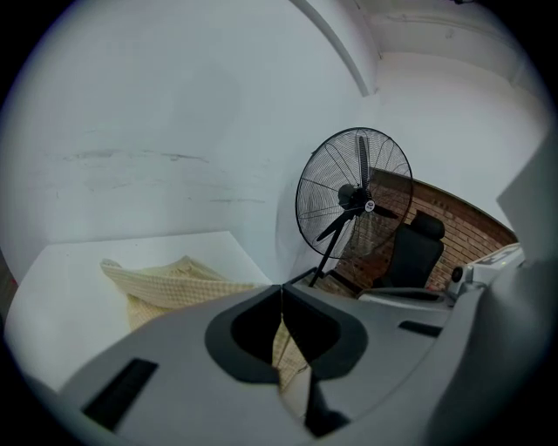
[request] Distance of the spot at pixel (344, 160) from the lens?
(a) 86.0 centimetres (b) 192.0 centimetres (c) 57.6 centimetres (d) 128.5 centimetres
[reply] (c) 57.6 centimetres
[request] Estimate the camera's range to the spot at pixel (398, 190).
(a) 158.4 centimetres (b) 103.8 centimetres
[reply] (b) 103.8 centimetres
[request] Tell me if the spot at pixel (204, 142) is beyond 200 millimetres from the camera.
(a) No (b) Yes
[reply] (b) Yes
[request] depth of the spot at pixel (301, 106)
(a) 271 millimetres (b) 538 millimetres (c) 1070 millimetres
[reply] (b) 538 millimetres
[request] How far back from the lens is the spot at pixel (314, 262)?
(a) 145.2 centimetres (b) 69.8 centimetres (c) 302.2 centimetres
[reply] (a) 145.2 centimetres
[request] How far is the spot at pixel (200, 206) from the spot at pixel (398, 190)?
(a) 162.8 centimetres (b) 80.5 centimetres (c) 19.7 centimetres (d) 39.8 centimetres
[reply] (a) 162.8 centimetres
